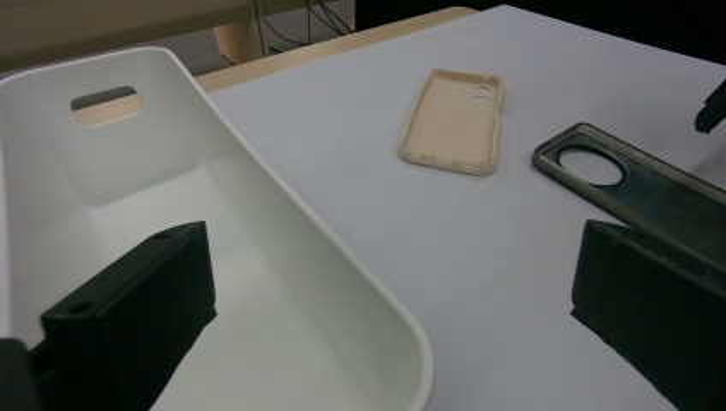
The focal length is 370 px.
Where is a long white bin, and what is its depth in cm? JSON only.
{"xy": [314, 343], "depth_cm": 19.8}
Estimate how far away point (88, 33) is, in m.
1.33
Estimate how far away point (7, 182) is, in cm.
15.8
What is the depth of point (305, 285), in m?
0.19
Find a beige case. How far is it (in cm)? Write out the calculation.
Location: (449, 139)
Opposite edges: (410, 116), (496, 126)
Size in the image = √((496 − 410)² + (126 − 116)²) = 87 px
Actual size ≈ 8.3 cm
Distance = focal length × actual size ÷ size in the image = 370 × 8.3 ÷ 87 = 35.3 cm
